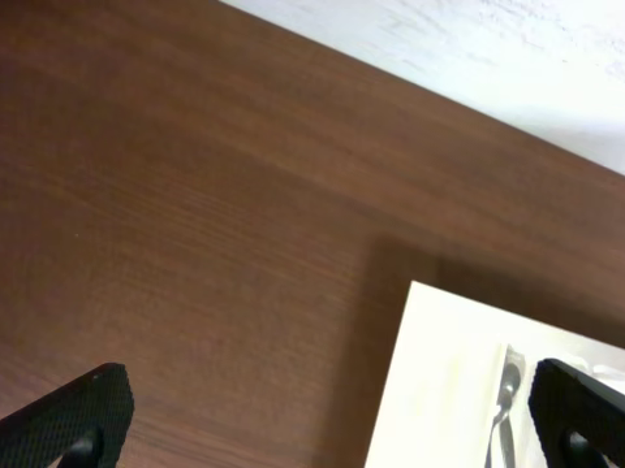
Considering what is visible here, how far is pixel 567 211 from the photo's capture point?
44.6 cm

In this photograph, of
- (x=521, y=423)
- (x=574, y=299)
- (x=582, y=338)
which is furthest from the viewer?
(x=574, y=299)

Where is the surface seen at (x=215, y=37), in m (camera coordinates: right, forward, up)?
(-0.101, 0.445, 0.206)

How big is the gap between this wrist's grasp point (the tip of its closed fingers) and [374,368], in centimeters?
31.1

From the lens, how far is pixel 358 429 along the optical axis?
37.4cm

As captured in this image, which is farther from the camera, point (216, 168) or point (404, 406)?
point (216, 168)

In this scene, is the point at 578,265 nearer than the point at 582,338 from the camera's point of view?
No

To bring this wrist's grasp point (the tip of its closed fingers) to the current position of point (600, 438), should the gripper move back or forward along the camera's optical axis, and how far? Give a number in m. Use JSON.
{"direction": "back", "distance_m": 0.026}

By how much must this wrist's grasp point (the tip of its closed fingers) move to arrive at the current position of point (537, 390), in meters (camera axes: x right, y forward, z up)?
(0.046, -0.003, -0.001)

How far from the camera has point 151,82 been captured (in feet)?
1.40

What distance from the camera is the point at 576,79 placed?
0.38m

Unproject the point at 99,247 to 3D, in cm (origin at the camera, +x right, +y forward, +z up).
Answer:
(-19.0, 38.7, -1.2)

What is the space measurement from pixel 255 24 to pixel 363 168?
195 millimetres

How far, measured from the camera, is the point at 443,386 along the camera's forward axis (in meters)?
0.39

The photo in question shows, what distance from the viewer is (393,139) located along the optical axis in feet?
1.45

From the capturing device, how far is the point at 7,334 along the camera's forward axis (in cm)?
36.4

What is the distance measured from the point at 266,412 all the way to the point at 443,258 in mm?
222

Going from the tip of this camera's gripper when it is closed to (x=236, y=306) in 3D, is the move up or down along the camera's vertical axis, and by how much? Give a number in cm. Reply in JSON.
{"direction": "down", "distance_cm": 3.2}

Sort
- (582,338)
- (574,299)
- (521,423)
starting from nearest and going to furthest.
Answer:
(582,338), (521,423), (574,299)

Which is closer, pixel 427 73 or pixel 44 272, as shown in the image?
pixel 44 272

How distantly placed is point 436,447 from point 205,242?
0.28 metres

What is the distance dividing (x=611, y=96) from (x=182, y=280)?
1.413 ft

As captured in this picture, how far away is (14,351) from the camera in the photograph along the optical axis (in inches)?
14.22

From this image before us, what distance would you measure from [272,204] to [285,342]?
13.1 centimetres

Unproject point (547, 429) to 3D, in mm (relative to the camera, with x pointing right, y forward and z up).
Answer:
(50, 87, -42)

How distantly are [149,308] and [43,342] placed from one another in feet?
0.29

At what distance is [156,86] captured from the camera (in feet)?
1.40
